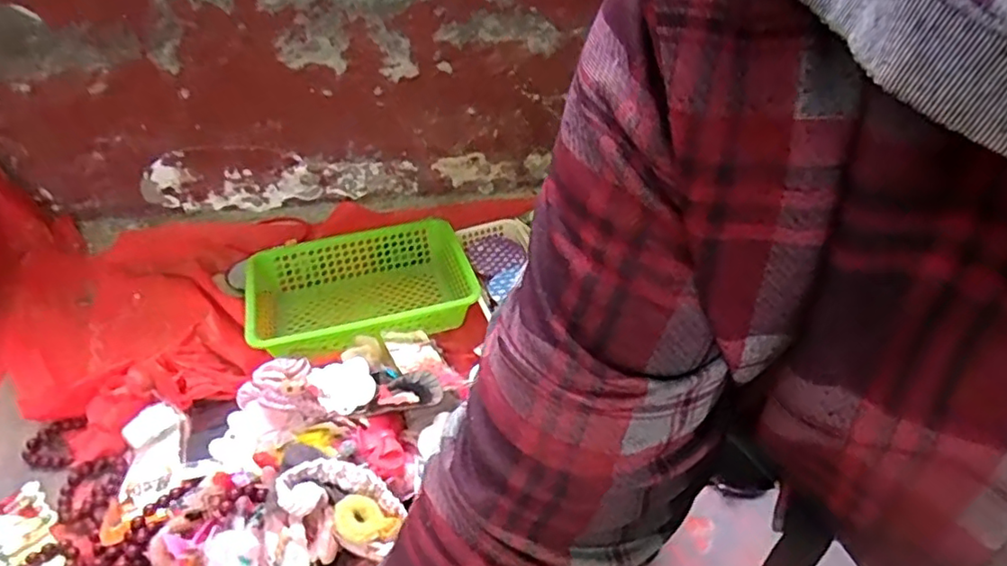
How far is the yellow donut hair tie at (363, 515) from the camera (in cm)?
61.3
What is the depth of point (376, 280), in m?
0.911
